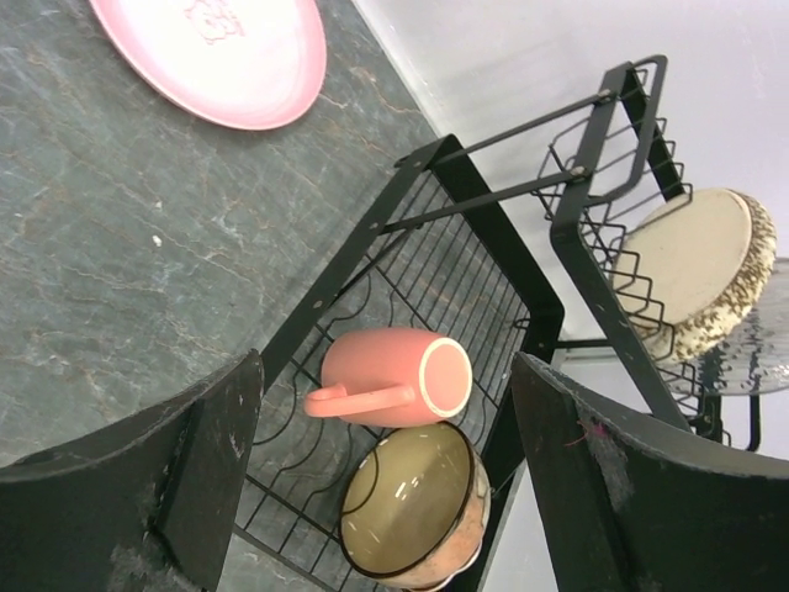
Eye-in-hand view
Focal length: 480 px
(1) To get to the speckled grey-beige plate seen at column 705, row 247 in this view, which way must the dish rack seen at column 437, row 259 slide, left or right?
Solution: right
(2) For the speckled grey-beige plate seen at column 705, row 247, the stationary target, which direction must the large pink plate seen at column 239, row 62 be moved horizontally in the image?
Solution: right
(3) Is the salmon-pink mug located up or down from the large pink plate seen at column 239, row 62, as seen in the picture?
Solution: down
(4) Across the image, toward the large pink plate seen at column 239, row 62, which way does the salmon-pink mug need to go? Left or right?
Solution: left
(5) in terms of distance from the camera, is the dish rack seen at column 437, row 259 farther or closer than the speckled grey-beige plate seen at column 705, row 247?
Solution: farther
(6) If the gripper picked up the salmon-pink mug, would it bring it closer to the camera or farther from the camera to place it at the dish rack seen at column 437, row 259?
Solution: farther
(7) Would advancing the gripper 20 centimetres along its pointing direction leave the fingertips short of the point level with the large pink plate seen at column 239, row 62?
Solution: yes
